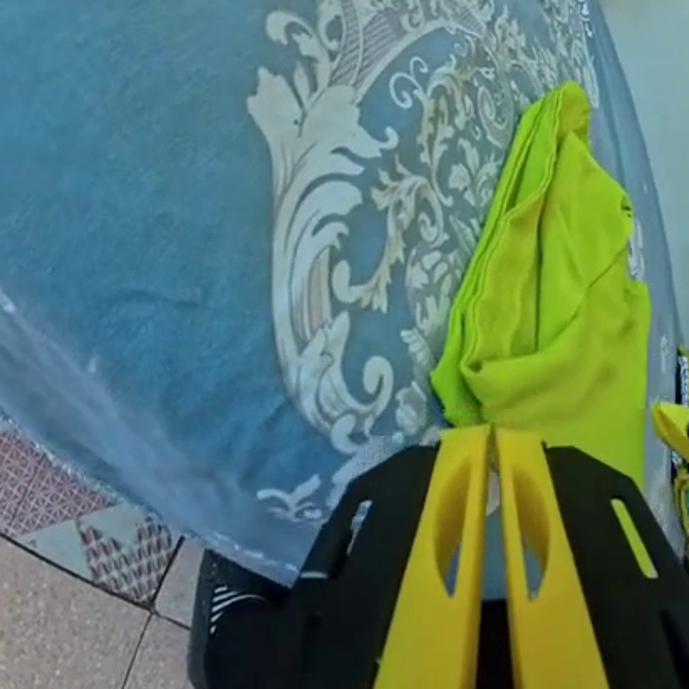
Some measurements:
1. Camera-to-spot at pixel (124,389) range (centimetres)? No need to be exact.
Roughly 16 cm.
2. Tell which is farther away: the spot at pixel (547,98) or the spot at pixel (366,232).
The spot at pixel (547,98).
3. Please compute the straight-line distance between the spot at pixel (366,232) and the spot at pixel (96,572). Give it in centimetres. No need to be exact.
Roughly 59 cm.
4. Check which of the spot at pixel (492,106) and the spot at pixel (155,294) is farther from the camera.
The spot at pixel (492,106).
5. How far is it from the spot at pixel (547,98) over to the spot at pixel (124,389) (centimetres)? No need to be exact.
Roughly 38 cm.
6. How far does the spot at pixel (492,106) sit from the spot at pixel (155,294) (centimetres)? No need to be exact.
Roughly 28 cm.
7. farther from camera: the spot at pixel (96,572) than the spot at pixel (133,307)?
Yes.
